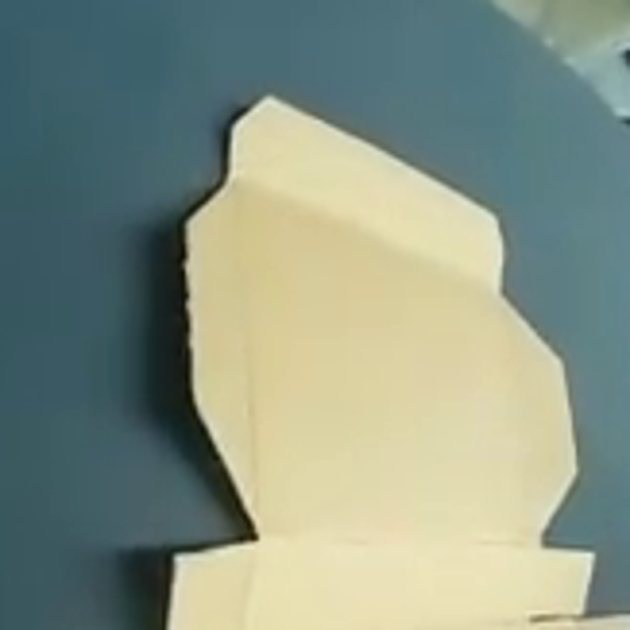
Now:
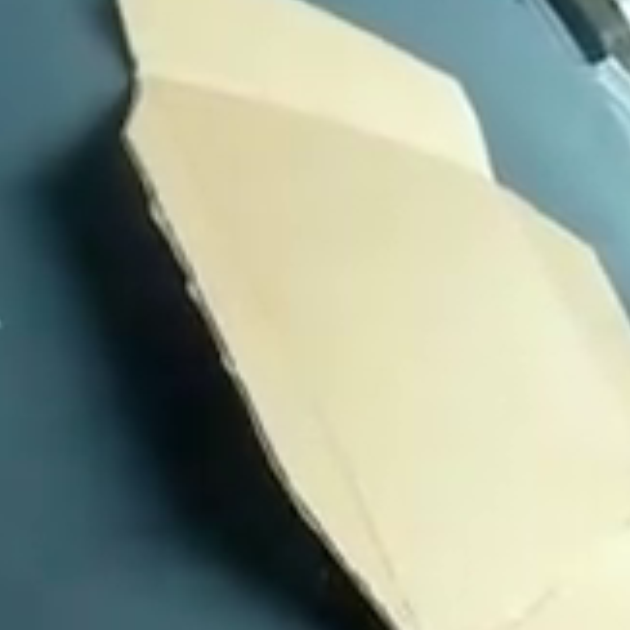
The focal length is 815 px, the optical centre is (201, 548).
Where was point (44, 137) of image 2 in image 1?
[161, 207]
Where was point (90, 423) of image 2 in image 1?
[128, 349]
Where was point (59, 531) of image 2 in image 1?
[96, 388]
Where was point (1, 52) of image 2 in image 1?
[153, 153]
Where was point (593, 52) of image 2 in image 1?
out of view
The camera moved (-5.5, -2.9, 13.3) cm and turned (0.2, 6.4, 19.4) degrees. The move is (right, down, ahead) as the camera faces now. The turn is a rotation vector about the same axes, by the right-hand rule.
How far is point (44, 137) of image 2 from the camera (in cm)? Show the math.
In image 1: (161, 207)
Lens distortion: too large to triangulate
Depth by eye ≈ 13.2 cm
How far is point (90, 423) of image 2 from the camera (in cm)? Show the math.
In image 1: (128, 349)
Lens distortion: small
Without the rotation = (128, 349) rotated by (-0.2, -6.4, -19.4) degrees = (-27, 400)
Parallax in x = -27 - 90 = -117 px
Pixels from centre = -27 - 201 = -228 px
Depth = (focal length × move right - pixels from centre × move ahead) / parallax = (815 × (-5.5) - (-228) × 13.3) / (-117) = (-4482.5 - (-3032.4)) / (-117) = -1450.1 / (-117) = 12.4 cm
